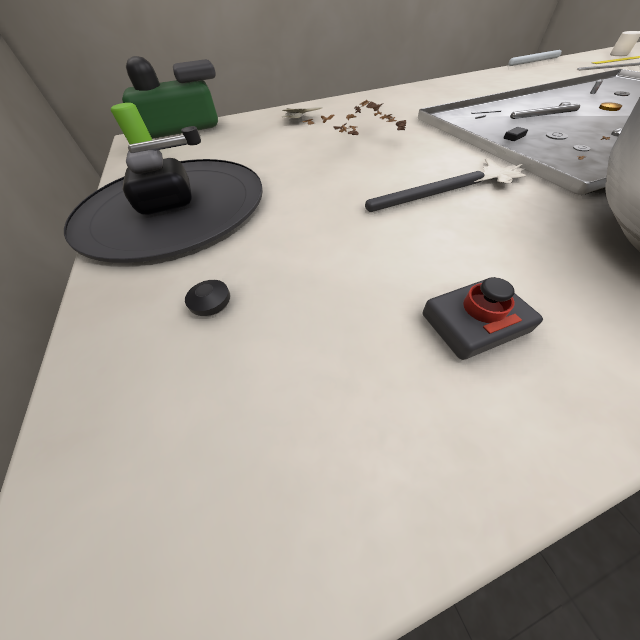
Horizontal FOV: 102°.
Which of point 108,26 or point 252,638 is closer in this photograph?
point 252,638

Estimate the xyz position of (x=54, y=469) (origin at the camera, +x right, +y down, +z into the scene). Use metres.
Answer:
(-0.291, 0.164, 0.284)

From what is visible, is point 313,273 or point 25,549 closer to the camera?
point 25,549

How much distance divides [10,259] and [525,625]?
199.9 centimetres

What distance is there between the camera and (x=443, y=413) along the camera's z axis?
11.70 inches

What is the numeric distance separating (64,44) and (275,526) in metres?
2.508

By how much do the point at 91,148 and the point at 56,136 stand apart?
26.5cm

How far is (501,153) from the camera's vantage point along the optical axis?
669 millimetres

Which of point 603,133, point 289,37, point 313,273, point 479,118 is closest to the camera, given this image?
point 313,273

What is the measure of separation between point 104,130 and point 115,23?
1.872 ft

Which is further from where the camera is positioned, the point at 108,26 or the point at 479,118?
the point at 108,26

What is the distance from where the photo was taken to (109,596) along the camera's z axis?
0.221m

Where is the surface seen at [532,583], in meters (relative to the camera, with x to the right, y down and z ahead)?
(0.591, 0.733, 0.720)

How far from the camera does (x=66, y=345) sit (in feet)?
1.267

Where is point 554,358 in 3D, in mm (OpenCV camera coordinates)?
(300, 49, 331)

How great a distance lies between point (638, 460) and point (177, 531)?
1.504ft

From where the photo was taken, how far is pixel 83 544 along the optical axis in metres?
0.243

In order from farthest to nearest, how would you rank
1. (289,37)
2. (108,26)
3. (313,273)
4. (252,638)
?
(289,37)
(108,26)
(313,273)
(252,638)

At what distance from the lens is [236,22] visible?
63.12 inches

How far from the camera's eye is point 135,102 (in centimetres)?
82.6

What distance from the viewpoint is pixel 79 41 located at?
1447 millimetres

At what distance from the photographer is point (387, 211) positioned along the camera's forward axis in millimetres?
558

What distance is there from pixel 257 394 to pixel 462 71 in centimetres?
328.2
